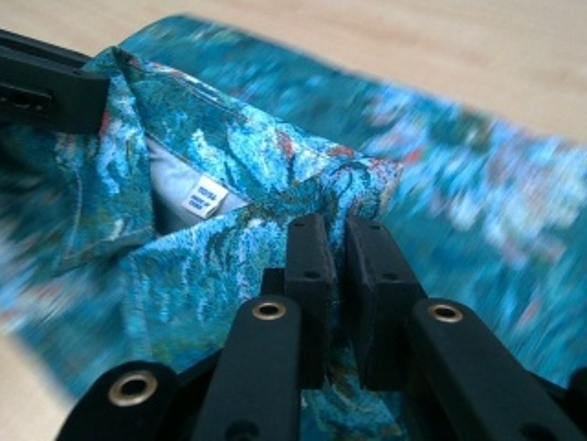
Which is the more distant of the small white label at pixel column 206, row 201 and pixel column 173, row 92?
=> Pixel column 173, row 92
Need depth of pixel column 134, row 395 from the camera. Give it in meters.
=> 0.055 m
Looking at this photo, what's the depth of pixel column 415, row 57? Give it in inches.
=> 11.0 in
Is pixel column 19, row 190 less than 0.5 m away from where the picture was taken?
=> Yes
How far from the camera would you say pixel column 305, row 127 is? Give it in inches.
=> 8.6 in
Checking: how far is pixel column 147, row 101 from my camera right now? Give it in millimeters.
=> 166 mm
